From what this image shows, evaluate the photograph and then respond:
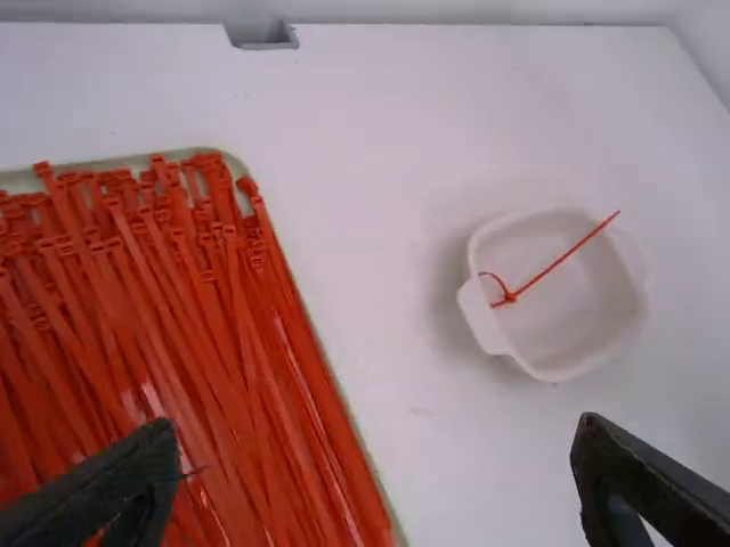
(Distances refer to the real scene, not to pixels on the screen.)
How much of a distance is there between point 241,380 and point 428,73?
1.267 feet

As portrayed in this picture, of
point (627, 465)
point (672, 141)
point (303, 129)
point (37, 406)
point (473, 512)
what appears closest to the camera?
point (627, 465)

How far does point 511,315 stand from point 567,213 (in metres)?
0.124

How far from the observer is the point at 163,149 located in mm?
316

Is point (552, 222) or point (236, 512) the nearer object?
point (236, 512)

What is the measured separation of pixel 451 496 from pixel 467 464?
0.027 metres

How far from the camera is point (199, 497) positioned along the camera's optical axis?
24.5cm

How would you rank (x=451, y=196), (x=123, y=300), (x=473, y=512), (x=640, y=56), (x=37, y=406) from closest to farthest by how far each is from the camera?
(x=37, y=406)
(x=123, y=300)
(x=473, y=512)
(x=451, y=196)
(x=640, y=56)

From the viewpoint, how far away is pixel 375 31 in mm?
482

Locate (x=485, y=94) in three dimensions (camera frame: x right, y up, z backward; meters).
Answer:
(0.128, 0.214, -0.516)

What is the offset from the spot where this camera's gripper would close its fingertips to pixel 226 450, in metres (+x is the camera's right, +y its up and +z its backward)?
(-0.088, -0.067, -0.165)

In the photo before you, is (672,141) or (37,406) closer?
(37,406)

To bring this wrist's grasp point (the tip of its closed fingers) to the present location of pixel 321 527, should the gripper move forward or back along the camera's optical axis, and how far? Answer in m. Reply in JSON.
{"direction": "forward", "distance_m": 0.171}

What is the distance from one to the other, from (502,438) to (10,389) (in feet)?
1.066

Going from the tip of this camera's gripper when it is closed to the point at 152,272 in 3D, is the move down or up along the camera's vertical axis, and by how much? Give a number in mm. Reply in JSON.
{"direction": "up", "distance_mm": 38}

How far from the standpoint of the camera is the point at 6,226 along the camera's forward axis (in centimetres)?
25.9

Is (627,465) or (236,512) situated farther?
(236,512)

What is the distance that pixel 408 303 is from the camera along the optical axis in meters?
0.366

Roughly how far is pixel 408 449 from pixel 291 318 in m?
0.126

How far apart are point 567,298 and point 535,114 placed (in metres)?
0.242

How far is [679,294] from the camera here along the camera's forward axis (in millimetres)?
518

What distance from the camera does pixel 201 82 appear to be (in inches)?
14.44

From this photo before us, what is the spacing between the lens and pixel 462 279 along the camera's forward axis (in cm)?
39.8

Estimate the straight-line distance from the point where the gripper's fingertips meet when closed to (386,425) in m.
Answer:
0.236

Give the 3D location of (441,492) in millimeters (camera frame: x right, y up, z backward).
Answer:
(48, -154, -317)

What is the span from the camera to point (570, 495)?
0.360m

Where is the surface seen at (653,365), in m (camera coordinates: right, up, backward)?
(0.286, -0.090, -0.455)
